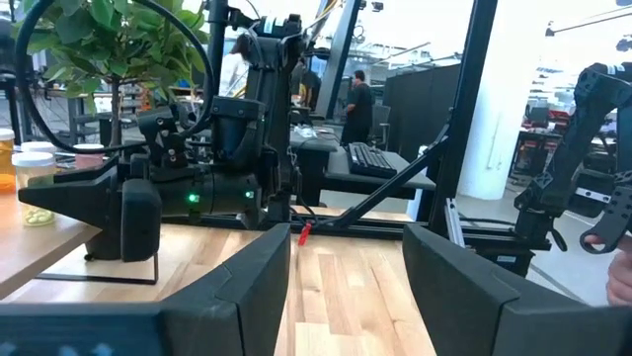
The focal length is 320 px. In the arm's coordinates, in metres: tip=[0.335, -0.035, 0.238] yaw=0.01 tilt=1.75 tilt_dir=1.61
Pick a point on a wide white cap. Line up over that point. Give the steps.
Wide white cap: at (7, 134)
Where the gripper would land: below the image
Gap right in the image ~ -0.342 m
Gap up in the image ~ 0.231 m
Image right, in the arm's axes = (cos(yaw), sin(yaw)) = (cos(0.01), sin(0.01)) = (1.000, 0.010)
Image up, in the arm's axes = (-sin(yaw), cos(yaw)) = (-0.010, 1.000)
Move = gap right * image right + gap up * image up = -0.342 * (1.000, 0.010) + 0.231 * (-0.010, 1.000) = (-0.344, 0.228) m
New position = tip + move = (0.335, -0.035) + (-0.344, 0.228) = (-0.009, 0.193) m
Length of the move = sqrt((-0.344)**2 + 0.228**2) = 0.413 m
Lined up before moving (within 0.02 m)? 0.413 >= 0.02, so no
